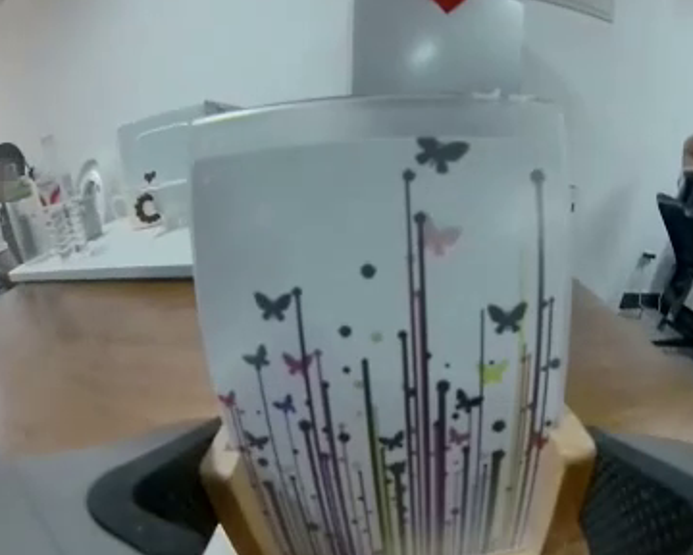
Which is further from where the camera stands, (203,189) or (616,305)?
(616,305)

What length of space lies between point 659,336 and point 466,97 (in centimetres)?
208.5

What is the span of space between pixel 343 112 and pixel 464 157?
0.031m

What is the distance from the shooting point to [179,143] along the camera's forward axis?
648 millimetres

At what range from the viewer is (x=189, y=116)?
62.1 centimetres

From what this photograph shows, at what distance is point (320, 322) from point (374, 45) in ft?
2.852

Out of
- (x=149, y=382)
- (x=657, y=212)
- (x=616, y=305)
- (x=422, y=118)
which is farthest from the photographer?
(x=616, y=305)

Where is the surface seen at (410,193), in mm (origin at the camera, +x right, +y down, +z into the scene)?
(15, -20, 66)

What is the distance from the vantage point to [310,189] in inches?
2.71

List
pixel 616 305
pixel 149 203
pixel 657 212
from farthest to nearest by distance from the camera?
pixel 616 305 → pixel 657 212 → pixel 149 203

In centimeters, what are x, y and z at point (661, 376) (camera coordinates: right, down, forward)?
(26.1, 8.4, 15.0)

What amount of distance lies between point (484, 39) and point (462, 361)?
3.206 feet

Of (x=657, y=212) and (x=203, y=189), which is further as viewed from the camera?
(x=657, y=212)

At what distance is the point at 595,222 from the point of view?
1106mm

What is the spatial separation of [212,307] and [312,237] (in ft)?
0.111

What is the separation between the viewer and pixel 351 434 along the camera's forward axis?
0.077 metres

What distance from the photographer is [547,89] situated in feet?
3.040

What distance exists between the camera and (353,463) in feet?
0.259

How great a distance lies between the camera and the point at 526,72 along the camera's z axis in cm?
91.7

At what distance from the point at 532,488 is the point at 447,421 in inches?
1.92

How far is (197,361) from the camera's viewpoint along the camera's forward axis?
23.4cm

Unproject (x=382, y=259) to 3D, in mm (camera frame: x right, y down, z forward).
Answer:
(8, -4, 69)

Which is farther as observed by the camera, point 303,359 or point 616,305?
point 616,305
